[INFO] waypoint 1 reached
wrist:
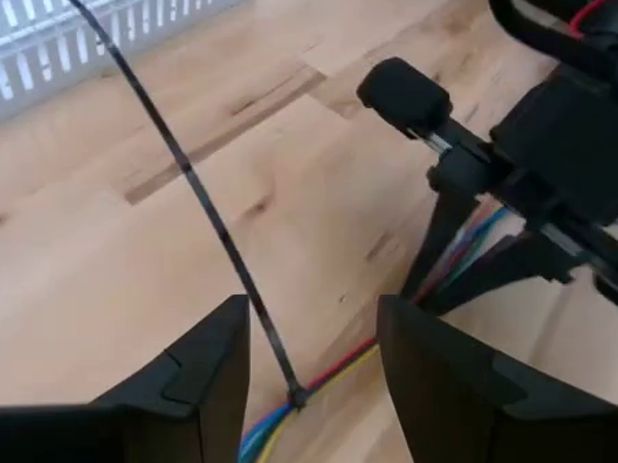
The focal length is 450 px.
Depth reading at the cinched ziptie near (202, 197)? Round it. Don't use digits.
Twenty-six centimetres.
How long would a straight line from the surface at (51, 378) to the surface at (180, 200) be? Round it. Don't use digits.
Twelve centimetres.
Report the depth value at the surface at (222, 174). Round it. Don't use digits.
Twenty-eight centimetres.
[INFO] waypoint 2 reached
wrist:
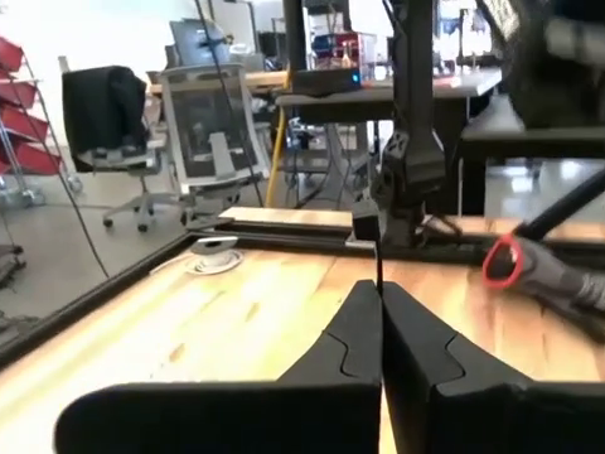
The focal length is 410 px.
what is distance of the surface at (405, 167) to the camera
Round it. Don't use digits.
Fifty centimetres.
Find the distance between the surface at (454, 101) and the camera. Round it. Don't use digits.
Seventy-seven centimetres.
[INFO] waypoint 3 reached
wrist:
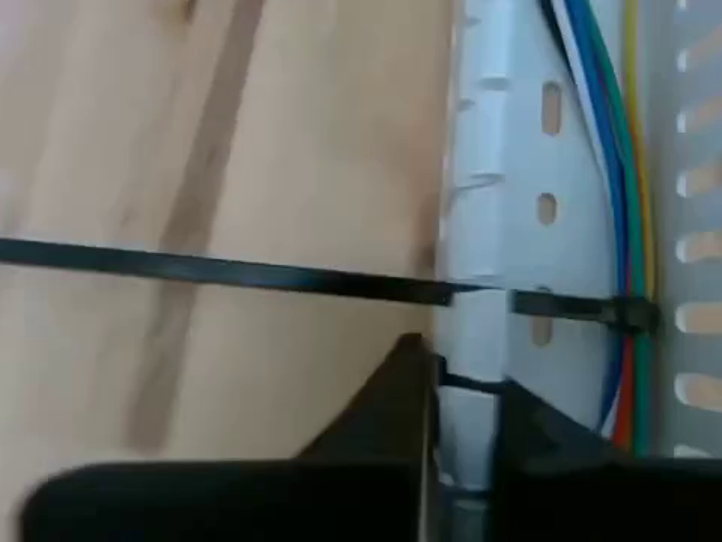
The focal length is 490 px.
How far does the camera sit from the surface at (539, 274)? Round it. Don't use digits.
Twelve centimetres.
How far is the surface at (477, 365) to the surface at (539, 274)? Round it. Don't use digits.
Four centimetres.
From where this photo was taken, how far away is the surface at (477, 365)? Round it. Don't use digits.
Eight centimetres.
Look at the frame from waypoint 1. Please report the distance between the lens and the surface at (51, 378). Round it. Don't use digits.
Nineteen centimetres.
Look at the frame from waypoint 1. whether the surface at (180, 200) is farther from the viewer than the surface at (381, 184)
No.
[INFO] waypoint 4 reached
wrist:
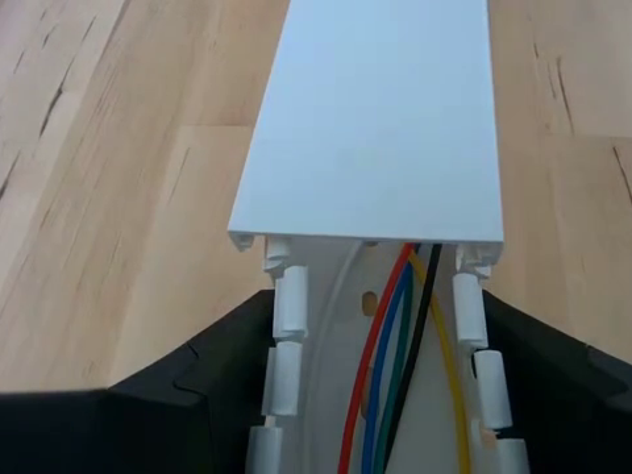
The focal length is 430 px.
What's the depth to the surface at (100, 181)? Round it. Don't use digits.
Fourteen centimetres.
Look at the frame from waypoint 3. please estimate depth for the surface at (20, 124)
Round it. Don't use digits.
Eleven centimetres.
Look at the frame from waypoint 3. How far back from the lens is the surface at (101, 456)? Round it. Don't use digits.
Ten centimetres.
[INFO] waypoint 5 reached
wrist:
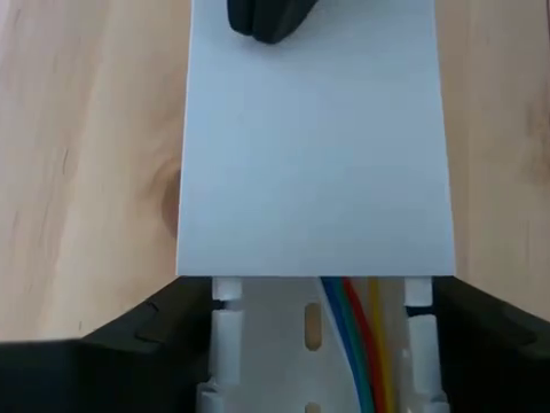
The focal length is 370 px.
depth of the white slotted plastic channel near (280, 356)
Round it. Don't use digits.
Eleven centimetres.
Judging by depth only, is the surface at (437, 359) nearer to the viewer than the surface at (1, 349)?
No.
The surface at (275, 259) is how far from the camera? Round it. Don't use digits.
Eight centimetres.
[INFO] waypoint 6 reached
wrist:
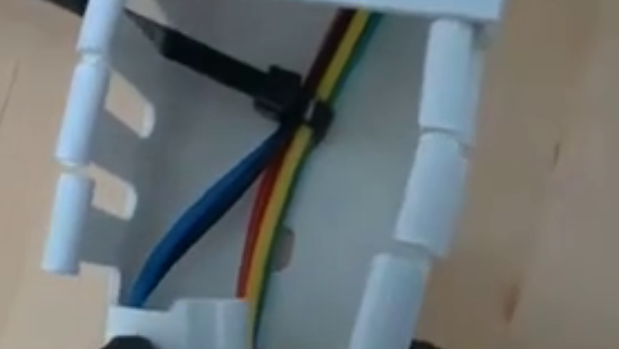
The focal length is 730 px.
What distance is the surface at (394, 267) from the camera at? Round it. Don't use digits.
Nine centimetres.
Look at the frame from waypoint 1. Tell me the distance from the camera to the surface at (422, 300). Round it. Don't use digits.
Twenty-six centimetres.
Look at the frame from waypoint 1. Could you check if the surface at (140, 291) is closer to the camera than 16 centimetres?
No.
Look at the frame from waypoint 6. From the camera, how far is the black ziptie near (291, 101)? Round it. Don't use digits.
Eleven centimetres.
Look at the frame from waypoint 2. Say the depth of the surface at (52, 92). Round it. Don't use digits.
Three hundred eighty-three centimetres.
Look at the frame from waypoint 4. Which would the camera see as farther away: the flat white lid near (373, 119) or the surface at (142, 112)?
The surface at (142, 112).
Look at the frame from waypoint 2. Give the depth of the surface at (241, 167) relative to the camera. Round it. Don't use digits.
Two hundred forty-five centimetres.
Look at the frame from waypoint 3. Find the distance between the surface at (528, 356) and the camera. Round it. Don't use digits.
Eleven centimetres.
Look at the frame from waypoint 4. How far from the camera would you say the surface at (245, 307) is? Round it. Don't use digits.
Nine centimetres.
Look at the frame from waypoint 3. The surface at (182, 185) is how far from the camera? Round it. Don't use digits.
Eleven centimetres.
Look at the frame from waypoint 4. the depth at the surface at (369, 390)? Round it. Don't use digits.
Eleven centimetres.
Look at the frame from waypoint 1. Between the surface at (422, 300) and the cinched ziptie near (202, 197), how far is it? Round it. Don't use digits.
Fourteen centimetres.
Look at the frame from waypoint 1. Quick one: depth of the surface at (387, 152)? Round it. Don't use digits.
Thirty-three centimetres.
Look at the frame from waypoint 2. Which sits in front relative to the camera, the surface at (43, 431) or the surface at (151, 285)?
The surface at (43, 431).
